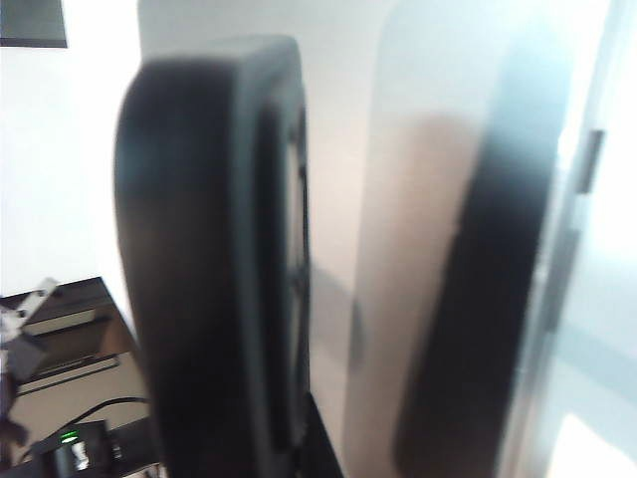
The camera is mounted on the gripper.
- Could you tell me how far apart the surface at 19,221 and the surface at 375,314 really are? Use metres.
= 1.27
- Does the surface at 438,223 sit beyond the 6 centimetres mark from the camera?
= Yep
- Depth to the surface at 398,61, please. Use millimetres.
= 125
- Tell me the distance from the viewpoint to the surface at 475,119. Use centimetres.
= 11
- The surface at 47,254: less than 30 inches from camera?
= Nope
